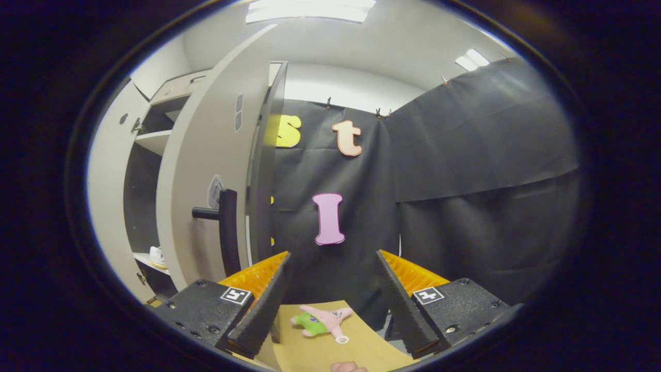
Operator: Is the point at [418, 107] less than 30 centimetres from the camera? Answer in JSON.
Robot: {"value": false}
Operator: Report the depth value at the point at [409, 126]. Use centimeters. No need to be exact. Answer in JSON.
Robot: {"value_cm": 83}
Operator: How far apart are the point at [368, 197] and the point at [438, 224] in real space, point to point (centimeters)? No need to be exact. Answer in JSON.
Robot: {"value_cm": 41}
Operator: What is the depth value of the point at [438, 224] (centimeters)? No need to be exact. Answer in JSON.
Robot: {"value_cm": 66}
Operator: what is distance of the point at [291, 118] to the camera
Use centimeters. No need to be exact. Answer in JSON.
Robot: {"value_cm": 87}
